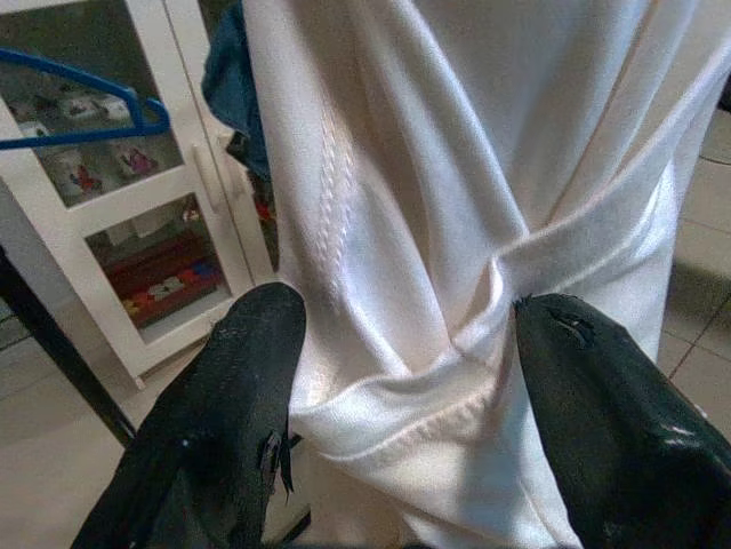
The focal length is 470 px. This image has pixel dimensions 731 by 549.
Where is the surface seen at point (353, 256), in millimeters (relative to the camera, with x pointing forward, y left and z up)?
(99, 4, 3)

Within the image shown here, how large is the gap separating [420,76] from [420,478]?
0.085 metres

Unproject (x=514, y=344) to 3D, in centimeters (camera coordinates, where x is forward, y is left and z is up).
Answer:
(10.2, -3.2, -1.6)

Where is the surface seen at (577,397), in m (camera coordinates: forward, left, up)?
(0.073, -0.033, -0.020)

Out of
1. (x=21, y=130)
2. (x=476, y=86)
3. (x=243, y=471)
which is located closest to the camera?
(x=243, y=471)

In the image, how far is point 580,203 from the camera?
9.8 cm

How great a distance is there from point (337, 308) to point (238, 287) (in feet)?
3.082

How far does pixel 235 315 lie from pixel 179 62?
0.905 meters

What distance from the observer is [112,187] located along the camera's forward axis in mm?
882

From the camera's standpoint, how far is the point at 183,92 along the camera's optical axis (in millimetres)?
858

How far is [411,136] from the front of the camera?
0.094m

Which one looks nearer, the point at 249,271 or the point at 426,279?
the point at 426,279

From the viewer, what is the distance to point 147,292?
3.229 feet

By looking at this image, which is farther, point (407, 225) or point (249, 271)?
point (249, 271)

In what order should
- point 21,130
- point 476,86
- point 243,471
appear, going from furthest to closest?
point 21,130
point 476,86
point 243,471

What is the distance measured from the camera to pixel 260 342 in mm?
82

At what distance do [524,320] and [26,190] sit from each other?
93.9cm

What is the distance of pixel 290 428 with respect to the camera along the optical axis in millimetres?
103

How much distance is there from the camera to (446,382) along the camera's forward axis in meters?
0.102

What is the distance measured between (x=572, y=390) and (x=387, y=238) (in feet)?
0.160

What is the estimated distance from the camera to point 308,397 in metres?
0.104

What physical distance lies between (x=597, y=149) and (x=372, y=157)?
0.047 metres
